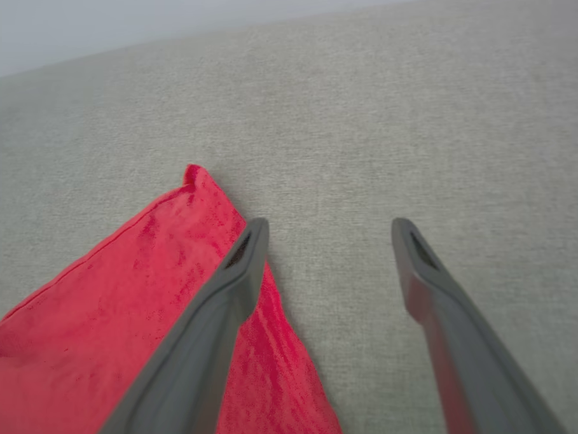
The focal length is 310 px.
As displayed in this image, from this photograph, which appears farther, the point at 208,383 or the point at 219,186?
the point at 219,186

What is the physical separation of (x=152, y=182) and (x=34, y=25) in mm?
584

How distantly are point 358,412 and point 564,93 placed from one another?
9.66 inches

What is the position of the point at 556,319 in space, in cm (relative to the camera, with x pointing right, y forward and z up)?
(13.4, 13.9, -5.2)

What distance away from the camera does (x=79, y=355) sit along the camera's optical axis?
0.20m

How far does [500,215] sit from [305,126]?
14.5 cm

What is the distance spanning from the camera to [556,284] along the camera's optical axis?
5.72 inches

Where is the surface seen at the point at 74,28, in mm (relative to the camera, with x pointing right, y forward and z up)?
(-382, 576, 335)

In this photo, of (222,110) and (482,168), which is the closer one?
(482,168)

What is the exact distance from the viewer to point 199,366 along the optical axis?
0.211 ft

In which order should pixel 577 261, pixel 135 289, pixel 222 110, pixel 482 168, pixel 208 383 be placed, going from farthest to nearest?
pixel 222 110 → pixel 135 289 → pixel 482 168 → pixel 577 261 → pixel 208 383

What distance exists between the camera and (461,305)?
0.07m

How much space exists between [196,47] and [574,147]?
0.36m

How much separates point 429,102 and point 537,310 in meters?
0.15

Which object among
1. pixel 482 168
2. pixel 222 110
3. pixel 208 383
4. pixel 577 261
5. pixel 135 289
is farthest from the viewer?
pixel 222 110

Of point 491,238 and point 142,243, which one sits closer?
point 491,238

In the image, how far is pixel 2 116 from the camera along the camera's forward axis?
0.38m

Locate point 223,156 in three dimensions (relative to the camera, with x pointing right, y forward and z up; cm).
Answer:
(-4.9, 24.2, 4.6)

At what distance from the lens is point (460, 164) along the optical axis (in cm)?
18.7

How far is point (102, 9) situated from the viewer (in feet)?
1.75

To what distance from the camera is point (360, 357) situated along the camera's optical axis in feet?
0.52

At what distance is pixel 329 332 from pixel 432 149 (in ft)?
0.44

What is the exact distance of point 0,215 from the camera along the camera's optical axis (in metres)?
0.29
